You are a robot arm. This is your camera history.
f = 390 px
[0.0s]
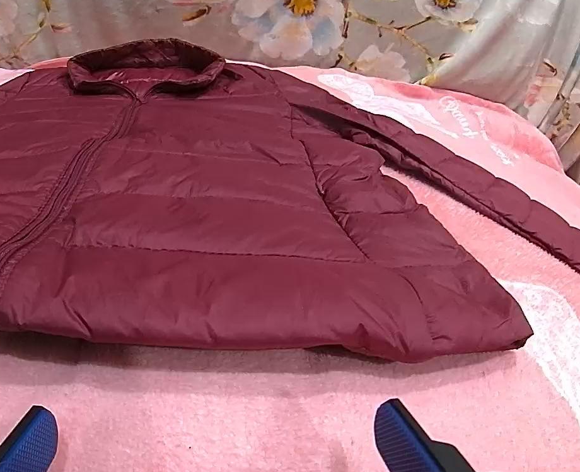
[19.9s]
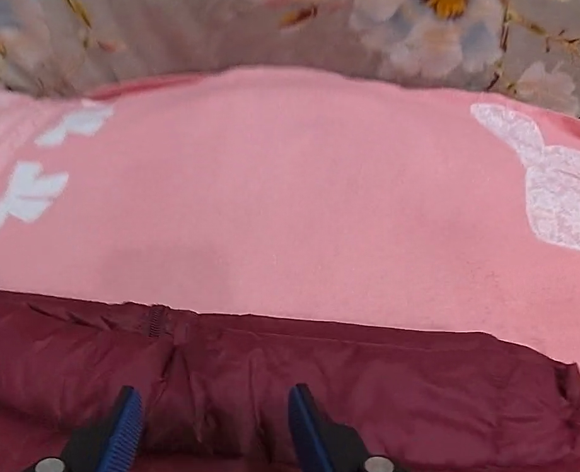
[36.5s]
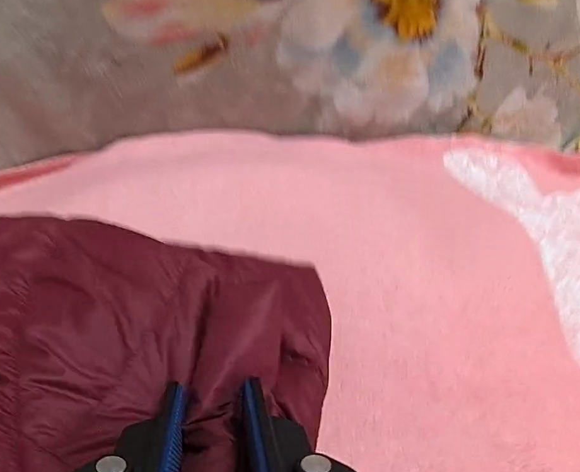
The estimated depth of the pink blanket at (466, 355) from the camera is 18.8 centimeters.
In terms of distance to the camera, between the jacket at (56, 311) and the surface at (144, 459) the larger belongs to the jacket at (56, 311).
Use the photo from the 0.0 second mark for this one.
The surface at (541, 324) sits 23.4 centimeters from the camera.
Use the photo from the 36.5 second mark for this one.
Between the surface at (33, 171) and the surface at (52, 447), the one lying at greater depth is the surface at (33, 171).
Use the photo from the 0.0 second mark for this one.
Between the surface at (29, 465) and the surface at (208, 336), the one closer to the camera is the surface at (29, 465).
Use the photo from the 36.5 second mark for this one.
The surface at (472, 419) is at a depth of 16.0 centimeters.
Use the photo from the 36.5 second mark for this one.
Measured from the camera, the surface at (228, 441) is 9.7 centimeters away.
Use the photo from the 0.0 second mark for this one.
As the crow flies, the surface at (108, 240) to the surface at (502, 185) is 45.5 centimeters.
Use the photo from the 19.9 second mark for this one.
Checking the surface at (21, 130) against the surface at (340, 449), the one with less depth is the surface at (340, 449).
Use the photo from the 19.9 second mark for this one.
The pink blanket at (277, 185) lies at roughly 35.1 centimeters from the camera.
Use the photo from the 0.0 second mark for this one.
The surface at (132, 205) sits 20.6 centimeters from the camera.
